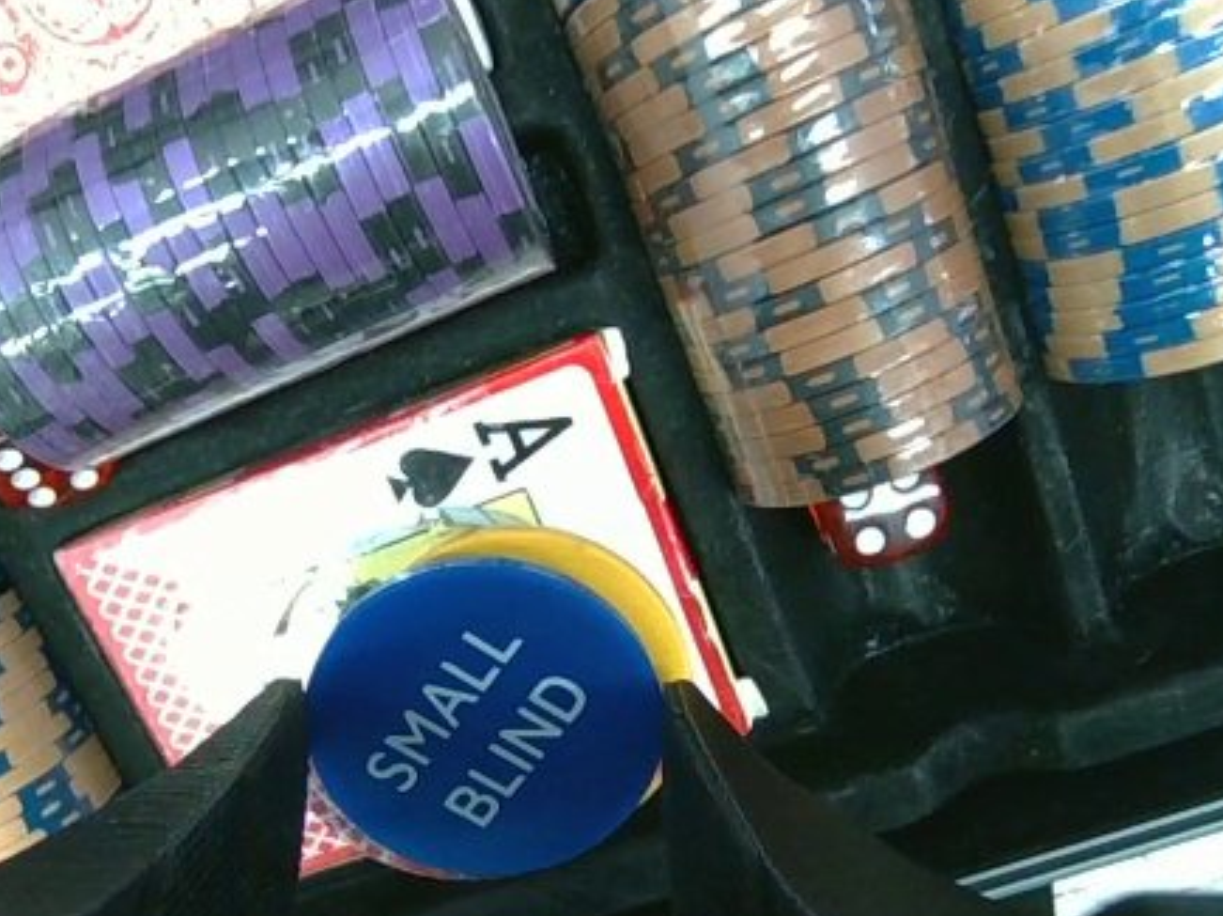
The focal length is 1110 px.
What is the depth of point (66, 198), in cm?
11.7
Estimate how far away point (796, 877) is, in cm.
8.2
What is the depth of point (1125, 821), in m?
0.148
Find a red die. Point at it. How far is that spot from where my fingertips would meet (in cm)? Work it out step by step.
Where the fingertips would meet: at (486, 706), depth ≈ 14.9 cm
Red die: at (894, 522), depth ≈ 16.0 cm
Forward = object depth − fingertip depth = 16.0 − 14.9 = 1.1 cm
Right of the fingertips ≈ 5.9 cm
Down from the fingertips ≈ -2.5 cm
Distance = √(forward² + right² + down²) = √(1.1² + 5.9² + (-2.5)²) = 6.5 cm
